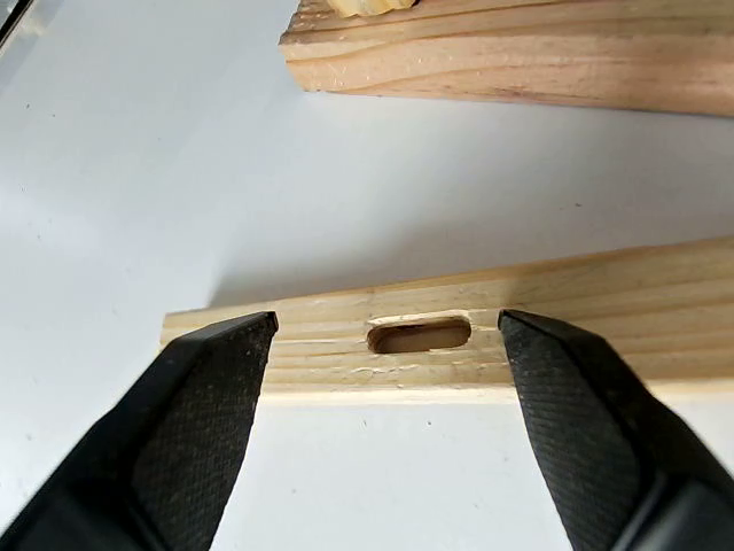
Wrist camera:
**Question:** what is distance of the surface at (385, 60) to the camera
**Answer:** It's about 0.154 m away.

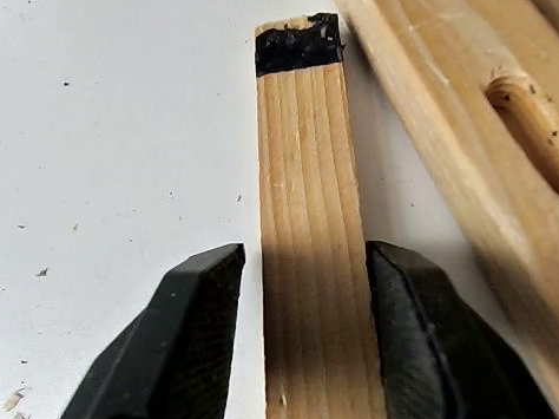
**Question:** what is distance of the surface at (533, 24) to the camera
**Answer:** It's about 0.096 m away.

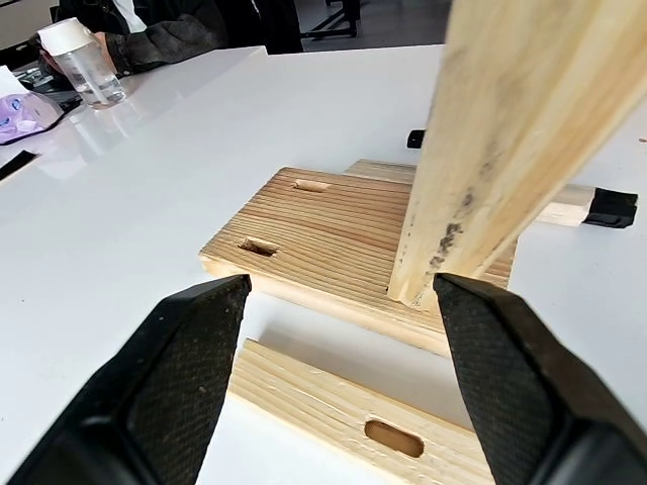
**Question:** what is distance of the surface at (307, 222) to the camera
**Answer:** It's about 0.255 m away.

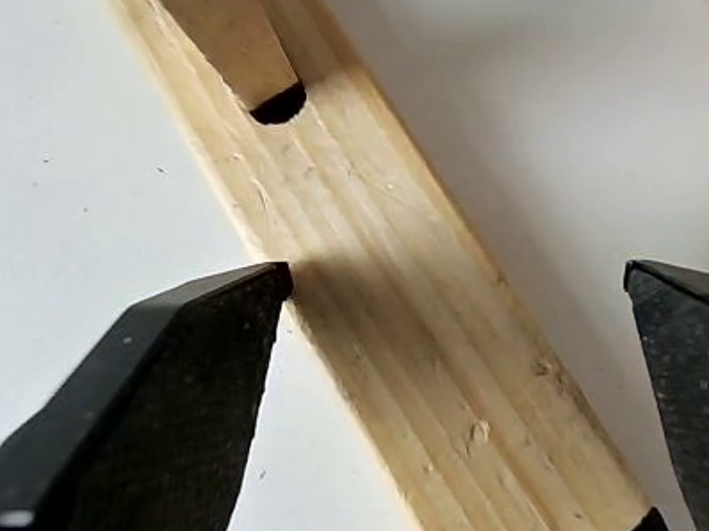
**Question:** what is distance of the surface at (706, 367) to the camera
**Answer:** It's about 0.066 m away.

